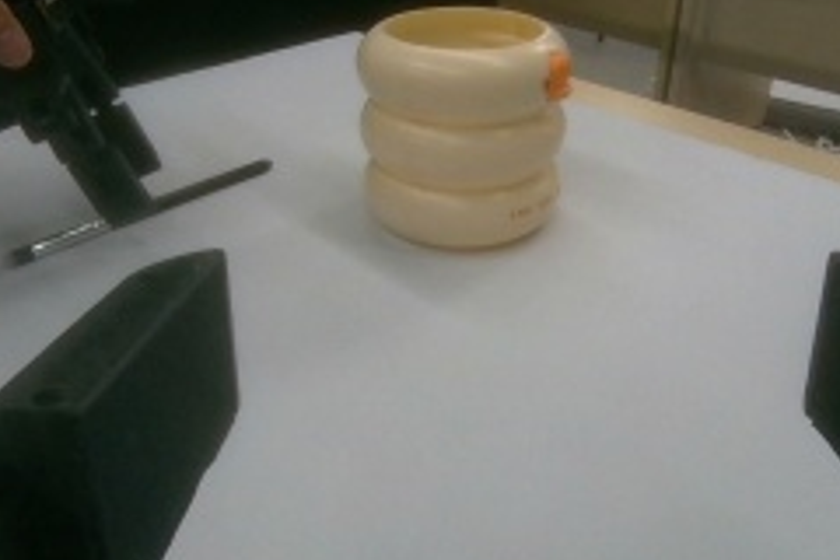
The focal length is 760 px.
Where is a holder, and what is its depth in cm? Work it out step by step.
Location: (463, 134)
Edge pixels: (362, 129), (561, 129)
Size in the image = 561 - 362 = 199 px
Actual size ~ 9.5 cm
Distance from the camera = focal length * actual size / size in the image = 760 * 9.5 / 199 = 36.3 cm
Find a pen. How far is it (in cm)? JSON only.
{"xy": [183, 190], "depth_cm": 42.0}
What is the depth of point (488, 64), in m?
0.327
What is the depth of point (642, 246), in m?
0.380
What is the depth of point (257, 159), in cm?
46.2
